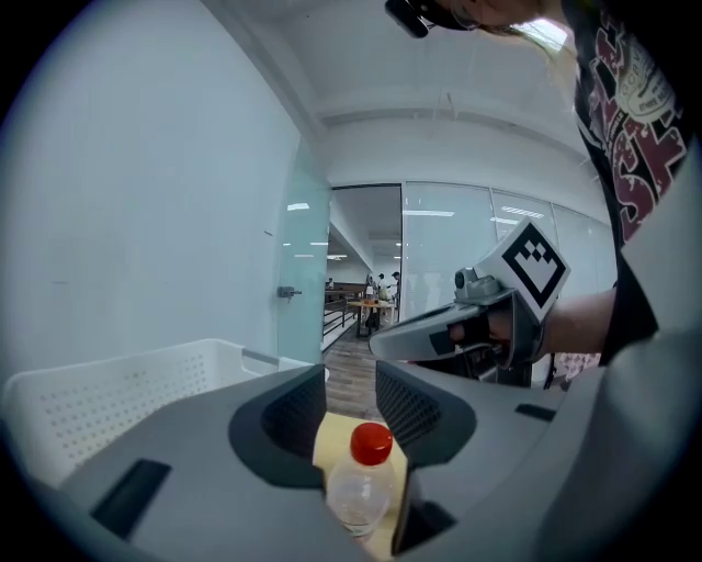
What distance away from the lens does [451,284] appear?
5.374ft

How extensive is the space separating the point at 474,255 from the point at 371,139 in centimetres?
195.1

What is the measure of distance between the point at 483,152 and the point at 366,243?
2.73m

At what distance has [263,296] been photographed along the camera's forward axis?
1.05 metres

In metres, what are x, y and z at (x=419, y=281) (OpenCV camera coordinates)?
(0.755, -0.001, 1.700)

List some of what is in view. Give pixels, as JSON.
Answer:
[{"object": "red cap", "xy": [372, 444]}]

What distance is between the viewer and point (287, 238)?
118.7cm

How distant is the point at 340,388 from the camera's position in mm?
1603

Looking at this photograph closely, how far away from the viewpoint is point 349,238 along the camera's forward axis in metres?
3.44

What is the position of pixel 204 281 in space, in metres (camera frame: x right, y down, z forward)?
(-0.678, -0.001, 0.634)

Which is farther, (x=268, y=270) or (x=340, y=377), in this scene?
(x=340, y=377)

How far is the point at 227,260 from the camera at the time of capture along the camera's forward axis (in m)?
0.76

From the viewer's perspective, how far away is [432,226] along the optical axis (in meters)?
1.69

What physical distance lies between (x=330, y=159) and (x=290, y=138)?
3.081ft

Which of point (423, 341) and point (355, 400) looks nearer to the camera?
point (423, 341)

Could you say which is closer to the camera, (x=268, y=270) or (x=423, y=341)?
(x=423, y=341)

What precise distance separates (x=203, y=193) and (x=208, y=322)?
2.009ft

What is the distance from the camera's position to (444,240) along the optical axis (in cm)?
166.1
